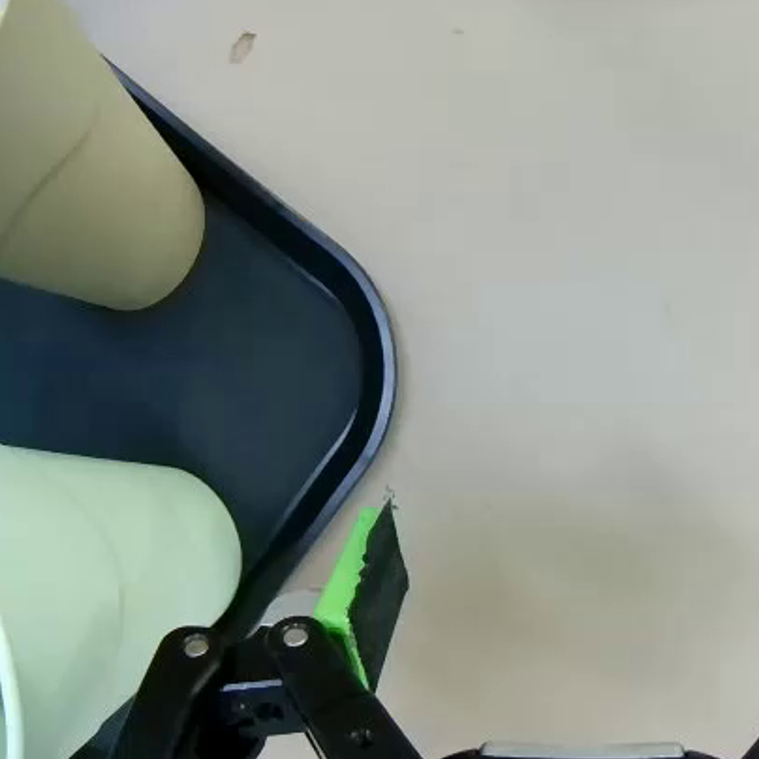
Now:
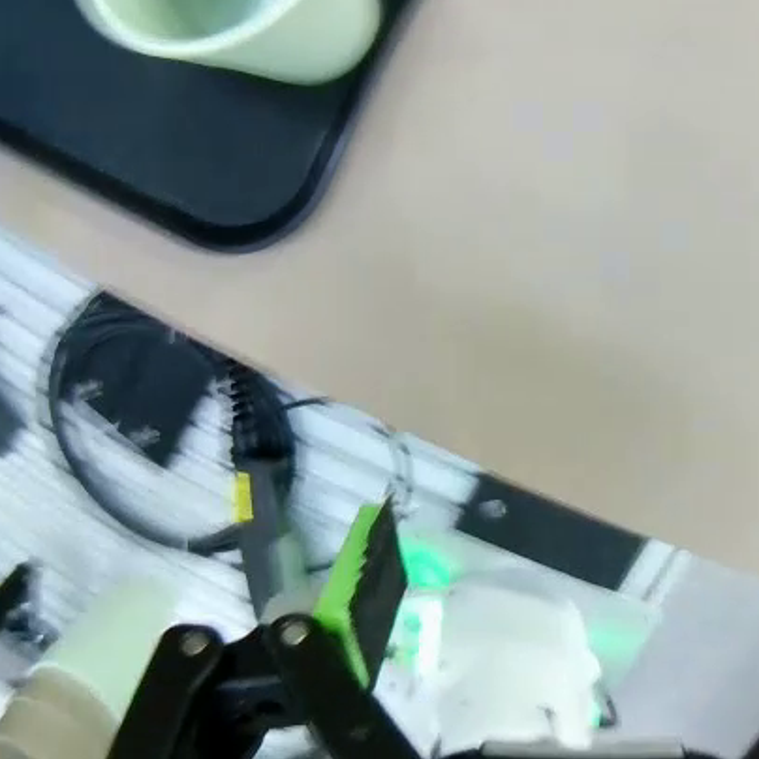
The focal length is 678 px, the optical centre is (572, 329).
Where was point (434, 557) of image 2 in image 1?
out of view
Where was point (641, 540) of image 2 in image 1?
out of view
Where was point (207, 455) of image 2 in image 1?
out of view
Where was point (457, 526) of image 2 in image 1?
out of view
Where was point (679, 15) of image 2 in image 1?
[645, 624]
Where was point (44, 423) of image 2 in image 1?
out of view
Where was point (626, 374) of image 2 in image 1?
out of view
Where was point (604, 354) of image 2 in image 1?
out of view
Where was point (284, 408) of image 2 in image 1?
out of view
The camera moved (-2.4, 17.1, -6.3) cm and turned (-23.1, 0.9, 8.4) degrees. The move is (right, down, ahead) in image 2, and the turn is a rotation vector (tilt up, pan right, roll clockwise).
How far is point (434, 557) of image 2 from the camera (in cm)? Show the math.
Same point in image 1: out of view, so can't triangulate
Depth by eye ≈ 52.7 cm
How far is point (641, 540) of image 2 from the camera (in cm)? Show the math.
Same point in image 1: out of view, so can't triangulate
Depth by eye ≈ 54.8 cm
